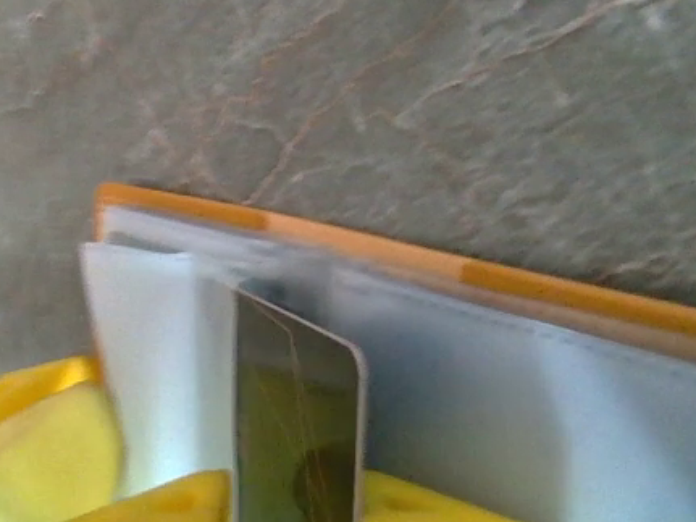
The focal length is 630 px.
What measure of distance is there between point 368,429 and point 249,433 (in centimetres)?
1.9

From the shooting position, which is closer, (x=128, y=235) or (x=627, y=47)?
(x=627, y=47)

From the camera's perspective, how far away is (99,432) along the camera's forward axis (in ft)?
0.432

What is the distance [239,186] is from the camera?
0.395 feet

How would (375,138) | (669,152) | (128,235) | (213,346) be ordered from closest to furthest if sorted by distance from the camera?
(669,152) < (375,138) < (213,346) < (128,235)

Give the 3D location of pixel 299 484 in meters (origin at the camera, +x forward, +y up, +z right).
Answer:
(0.087, -0.031, -0.007)

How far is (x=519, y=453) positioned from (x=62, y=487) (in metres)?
0.089

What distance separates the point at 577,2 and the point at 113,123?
113 mm

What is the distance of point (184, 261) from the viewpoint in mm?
125

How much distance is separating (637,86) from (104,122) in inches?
4.93

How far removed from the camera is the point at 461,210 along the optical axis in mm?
89

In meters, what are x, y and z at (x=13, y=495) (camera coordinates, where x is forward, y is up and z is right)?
(0.112, -0.044, -0.063)

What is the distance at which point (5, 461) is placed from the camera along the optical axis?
0.375 ft

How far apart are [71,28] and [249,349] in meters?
0.111

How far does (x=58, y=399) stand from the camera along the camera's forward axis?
0.130m

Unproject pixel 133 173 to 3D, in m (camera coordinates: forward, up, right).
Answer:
(0.147, 0.021, -0.052)

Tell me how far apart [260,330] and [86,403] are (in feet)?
0.193

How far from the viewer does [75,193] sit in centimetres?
17.0

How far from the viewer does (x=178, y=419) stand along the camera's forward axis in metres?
0.126

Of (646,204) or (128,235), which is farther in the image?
(128,235)

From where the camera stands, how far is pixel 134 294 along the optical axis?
5.19 inches

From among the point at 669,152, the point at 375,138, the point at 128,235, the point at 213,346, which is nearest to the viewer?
the point at 669,152

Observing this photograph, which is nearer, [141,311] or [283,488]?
[283,488]
